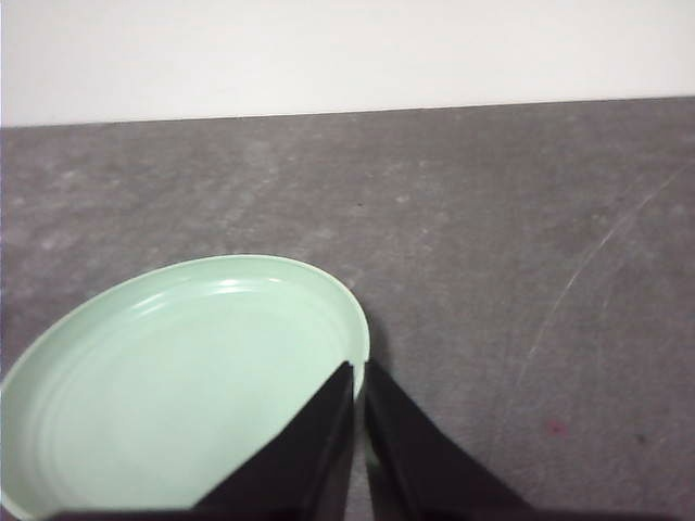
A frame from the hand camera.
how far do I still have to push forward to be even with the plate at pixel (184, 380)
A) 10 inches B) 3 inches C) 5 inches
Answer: C
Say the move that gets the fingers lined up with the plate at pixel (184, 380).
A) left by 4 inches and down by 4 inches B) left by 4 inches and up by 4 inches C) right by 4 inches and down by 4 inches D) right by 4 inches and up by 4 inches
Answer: A
